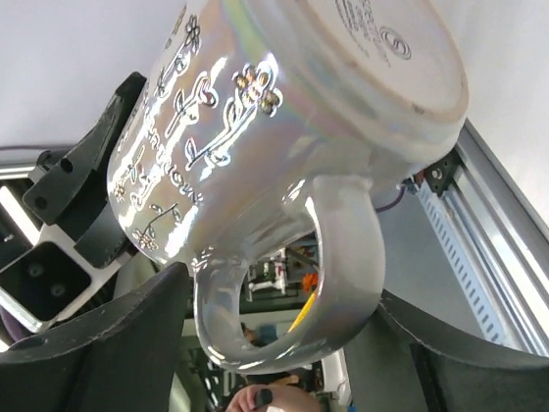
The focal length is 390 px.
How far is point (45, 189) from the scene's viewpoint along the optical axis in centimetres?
21.1

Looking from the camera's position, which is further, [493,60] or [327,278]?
[493,60]

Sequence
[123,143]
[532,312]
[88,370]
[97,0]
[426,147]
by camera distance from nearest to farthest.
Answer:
1. [88,370]
2. [426,147]
3. [123,143]
4. [532,312]
5. [97,0]

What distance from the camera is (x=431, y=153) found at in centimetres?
8.4

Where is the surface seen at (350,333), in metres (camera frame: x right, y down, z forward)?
(0.019, 0.032, 0.095)

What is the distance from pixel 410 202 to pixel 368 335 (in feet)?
1.822

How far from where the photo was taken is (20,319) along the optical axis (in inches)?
8.86

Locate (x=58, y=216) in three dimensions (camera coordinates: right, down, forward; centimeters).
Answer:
(-12.4, 0.6, 21.7)

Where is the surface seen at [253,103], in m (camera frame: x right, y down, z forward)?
(-0.005, -0.022, 0.085)

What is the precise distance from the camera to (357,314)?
0.091 meters

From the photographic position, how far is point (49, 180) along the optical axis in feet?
0.684

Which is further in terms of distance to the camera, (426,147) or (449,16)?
(449,16)

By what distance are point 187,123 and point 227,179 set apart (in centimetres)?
1.8

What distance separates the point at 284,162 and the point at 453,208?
0.443 m

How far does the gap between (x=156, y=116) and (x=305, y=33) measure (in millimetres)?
57

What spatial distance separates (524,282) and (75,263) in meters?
0.380

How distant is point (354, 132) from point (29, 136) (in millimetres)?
975

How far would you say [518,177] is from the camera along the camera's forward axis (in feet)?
1.177

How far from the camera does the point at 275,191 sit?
94mm

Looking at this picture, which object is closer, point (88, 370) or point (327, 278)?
point (88, 370)

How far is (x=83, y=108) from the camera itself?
0.815 meters

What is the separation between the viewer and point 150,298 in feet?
0.325

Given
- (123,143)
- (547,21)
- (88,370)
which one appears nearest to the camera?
(88,370)
